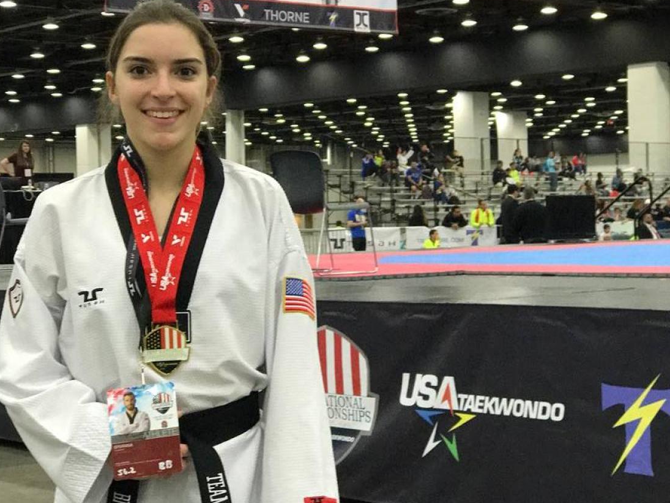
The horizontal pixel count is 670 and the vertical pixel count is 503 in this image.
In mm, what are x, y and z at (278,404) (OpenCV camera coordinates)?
(-87, 233, 1568)

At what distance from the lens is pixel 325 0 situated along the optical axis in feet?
29.5

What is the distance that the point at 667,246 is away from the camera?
473 inches

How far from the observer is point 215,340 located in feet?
5.06

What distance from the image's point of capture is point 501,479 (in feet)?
13.1

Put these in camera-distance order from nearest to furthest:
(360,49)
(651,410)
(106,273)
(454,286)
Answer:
(106,273), (651,410), (454,286), (360,49)

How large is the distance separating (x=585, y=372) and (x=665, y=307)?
494 mm

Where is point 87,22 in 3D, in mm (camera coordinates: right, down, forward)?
(-5278, -4861, 21861)

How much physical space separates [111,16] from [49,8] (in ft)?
4.03

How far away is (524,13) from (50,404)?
2133 cm

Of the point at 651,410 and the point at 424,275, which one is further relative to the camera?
the point at 424,275

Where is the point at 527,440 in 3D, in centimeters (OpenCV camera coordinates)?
(73, 71, 392)

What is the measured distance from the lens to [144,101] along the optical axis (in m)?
1.60

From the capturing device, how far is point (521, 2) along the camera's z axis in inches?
817

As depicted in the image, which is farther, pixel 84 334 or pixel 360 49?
pixel 360 49

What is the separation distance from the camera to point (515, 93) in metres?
31.7

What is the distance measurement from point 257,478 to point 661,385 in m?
2.29

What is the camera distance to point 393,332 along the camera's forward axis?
4.39 meters

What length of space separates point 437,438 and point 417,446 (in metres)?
0.12

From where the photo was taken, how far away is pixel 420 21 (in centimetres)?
2221

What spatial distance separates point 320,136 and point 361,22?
118 ft

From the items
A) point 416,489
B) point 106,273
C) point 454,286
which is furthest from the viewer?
point 454,286

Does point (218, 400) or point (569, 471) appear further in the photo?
point (569, 471)
